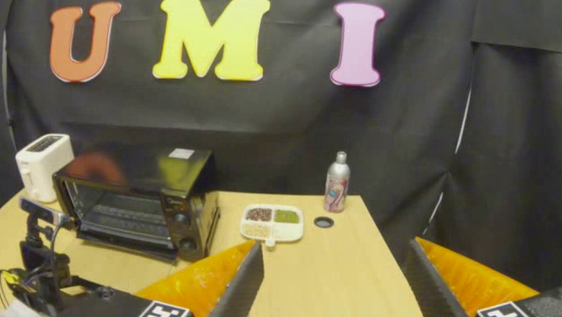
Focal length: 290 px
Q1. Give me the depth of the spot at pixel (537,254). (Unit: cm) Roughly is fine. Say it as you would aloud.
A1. fifty centimetres

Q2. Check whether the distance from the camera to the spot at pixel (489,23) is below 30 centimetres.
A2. nope

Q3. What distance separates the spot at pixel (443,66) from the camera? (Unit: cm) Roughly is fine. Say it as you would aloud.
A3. eighty centimetres

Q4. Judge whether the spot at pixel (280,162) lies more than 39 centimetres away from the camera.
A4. yep

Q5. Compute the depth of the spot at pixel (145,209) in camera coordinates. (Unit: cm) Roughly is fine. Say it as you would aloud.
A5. sixty-eight centimetres

